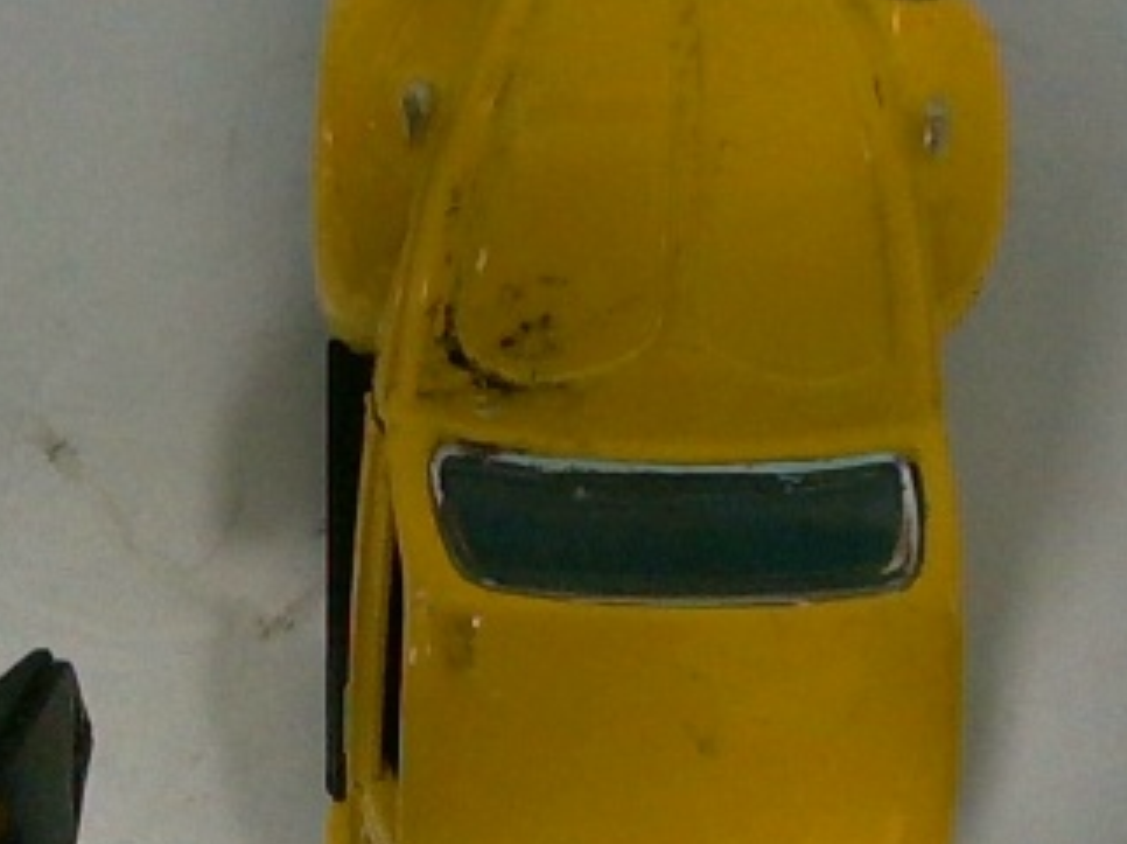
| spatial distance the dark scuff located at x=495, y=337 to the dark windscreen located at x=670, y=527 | 1.5 centimetres |
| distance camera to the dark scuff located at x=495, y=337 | 8.2 centimetres |
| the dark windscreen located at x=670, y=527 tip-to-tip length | 2.9 centimetres |
